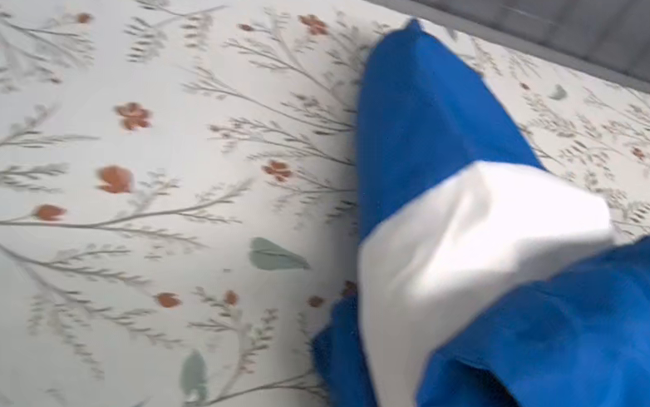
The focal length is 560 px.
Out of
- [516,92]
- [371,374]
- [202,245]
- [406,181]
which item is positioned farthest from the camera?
[516,92]

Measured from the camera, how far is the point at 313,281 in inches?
12.13

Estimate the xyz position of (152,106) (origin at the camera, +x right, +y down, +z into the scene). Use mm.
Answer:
(-86, -44, 343)

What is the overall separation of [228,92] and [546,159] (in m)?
0.236

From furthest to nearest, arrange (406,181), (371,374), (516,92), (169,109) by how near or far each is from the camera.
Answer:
(516,92), (169,109), (406,181), (371,374)

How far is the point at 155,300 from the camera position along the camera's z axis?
0.280 metres

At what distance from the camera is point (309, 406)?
26.7cm

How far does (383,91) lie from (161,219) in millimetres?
125

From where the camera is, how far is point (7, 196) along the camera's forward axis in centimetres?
29.1

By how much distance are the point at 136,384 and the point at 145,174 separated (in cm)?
10.4

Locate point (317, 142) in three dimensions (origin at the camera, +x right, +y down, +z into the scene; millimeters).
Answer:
(-1, -32, 364)

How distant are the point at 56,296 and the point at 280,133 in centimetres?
14.7

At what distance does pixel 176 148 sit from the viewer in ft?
1.088

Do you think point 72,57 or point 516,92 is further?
point 516,92

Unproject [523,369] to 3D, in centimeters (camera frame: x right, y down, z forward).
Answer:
(5.9, 4.6, 15.5)

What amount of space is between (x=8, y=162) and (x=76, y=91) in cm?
5.2

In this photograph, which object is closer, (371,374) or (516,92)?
(371,374)

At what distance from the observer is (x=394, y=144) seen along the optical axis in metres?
0.268

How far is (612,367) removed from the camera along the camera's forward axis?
0.515 feet

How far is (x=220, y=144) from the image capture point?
0.342 m

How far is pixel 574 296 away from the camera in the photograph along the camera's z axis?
17.3cm

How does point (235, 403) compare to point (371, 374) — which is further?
point (235, 403)

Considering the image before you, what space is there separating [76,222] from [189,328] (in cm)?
6.7
